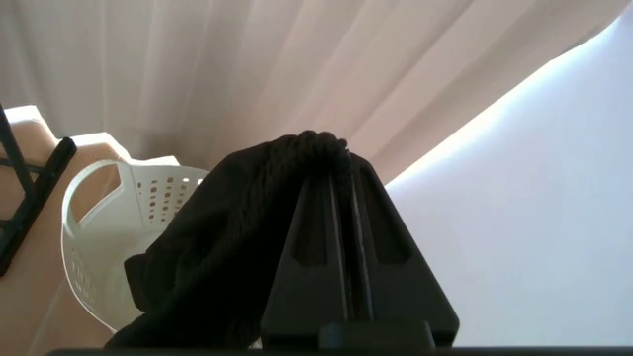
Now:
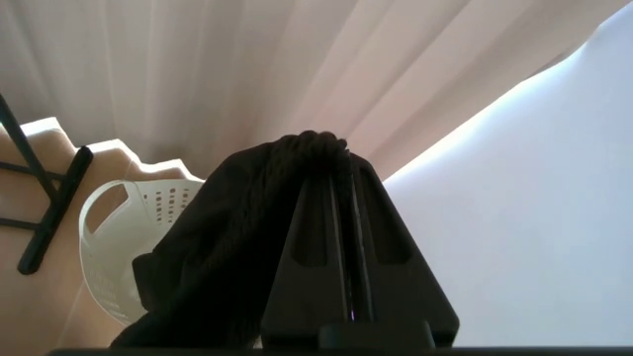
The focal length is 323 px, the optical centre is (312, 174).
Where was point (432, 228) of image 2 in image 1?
[455, 222]
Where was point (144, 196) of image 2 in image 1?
[138, 184]
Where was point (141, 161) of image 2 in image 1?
[130, 155]
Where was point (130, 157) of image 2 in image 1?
[117, 153]
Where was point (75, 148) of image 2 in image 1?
[56, 140]
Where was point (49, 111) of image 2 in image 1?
[29, 100]
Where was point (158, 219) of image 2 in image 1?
[151, 216]
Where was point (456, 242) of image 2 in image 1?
[485, 234]
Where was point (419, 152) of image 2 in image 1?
[434, 145]
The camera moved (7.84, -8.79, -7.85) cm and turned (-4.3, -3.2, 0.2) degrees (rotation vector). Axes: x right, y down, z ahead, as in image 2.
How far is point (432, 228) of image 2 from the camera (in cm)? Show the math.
Match in image 1: (455, 222)
Lens distortion: small
With the camera's turn undone = (455, 222) rotated by (4.3, 3.2, -0.2) degrees = (476, 198)
Disparity in x = 476 - 432 = 44 px
Pixels from centre = 476 - 312 = 164 px
Depth = (focal length * move right - pixels from centre * move ahead) / disparity = (323 * 7.84 - 164 * (-7.85)) / 44 = (2532.32 - (-1287.4)) / 44 = 3819.72 / 44 = 86.8 cm
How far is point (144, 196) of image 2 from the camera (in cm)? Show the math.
Match in image 1: (138, 184)
Lens distortion: small
With the camera's turn undone = (138, 184) rotated by (4.3, 3.2, -0.2) degrees = (161, 160)
Disparity in y = 160 - 196 = -36 px
Pixels from centre = 160 - 174 = -14 px
Depth = (focal length * move down - pixels from centre * move ahead) / disparity = (323 * (-8.79) - (-14) * (-7.85)) / (-36) = (-2839.17 - 109.9) / (-36) = -2949.07 / (-36) = 81.9 cm
